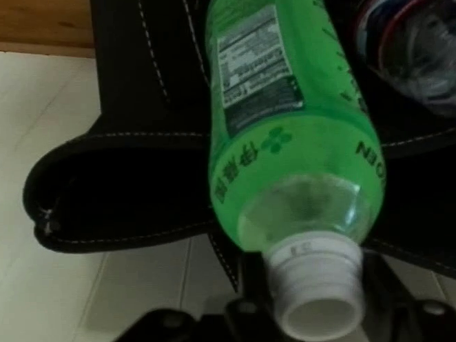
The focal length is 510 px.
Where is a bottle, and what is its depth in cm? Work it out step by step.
Location: (299, 141)
Edge pixels: (209, 163), (383, 159)
Span in pixels = sqrt((383 - 209)^2 + (163 - 159)^2) = 174 px
Physical span ≈ 6.2 cm
Depth = focal length * physical span / span in pixels = 510 * 6.2 / 174 = 18.2 cm
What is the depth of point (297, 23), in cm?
21.2
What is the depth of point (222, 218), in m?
0.184
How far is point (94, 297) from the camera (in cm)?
46.9
